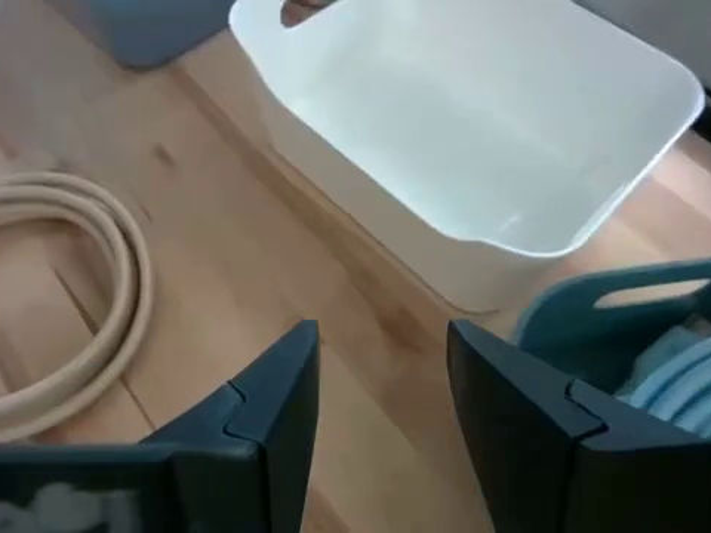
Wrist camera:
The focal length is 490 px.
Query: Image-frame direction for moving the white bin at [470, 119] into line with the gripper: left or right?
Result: Left
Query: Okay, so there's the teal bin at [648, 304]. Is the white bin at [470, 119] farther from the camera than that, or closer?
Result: Farther
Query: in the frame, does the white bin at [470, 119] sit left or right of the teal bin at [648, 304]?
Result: Left
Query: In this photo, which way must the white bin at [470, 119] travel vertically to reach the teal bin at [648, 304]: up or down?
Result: Down
